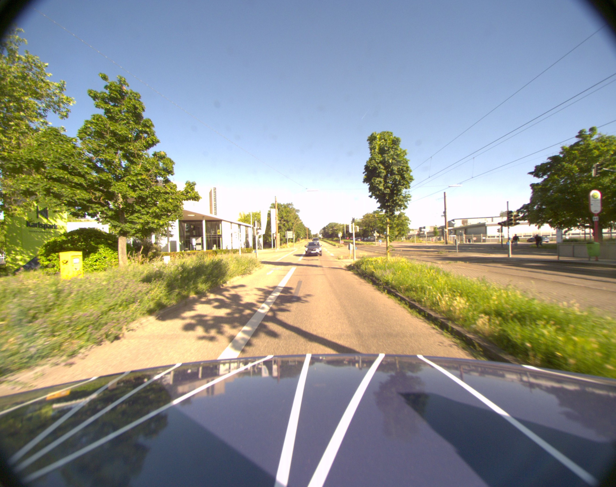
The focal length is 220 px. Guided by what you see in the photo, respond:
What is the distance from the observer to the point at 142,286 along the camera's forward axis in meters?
5.21

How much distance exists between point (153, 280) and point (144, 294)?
2.79 feet

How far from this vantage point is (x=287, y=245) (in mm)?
59941

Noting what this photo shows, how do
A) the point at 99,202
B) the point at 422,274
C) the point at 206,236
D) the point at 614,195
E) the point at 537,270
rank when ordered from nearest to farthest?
the point at 422,274
the point at 537,270
the point at 99,202
the point at 614,195
the point at 206,236

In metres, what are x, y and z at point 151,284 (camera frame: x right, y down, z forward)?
(-3.74, 0.90, 5.14)

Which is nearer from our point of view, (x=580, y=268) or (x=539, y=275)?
(x=539, y=275)

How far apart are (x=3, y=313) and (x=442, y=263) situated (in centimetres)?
1666

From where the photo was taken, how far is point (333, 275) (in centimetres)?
1085

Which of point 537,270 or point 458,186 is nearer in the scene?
point 537,270

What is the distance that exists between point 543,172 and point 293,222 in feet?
183

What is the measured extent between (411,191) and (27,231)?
1084 inches

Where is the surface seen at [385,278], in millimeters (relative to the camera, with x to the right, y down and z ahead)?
(2625, 1119, 7487)

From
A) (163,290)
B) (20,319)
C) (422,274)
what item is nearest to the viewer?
(20,319)

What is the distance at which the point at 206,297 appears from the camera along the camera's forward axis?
6.36 meters

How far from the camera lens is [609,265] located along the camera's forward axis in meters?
10.3

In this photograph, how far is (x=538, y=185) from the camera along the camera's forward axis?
81.5 feet

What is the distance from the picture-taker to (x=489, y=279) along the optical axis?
25.1ft

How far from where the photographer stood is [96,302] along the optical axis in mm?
4063

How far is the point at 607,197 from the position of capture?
22.9m

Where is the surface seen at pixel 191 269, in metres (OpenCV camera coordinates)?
(-3.92, 0.77, 7.21)

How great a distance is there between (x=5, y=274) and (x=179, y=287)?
19.2 meters

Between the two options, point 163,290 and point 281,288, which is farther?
point 281,288

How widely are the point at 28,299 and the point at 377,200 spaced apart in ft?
36.7
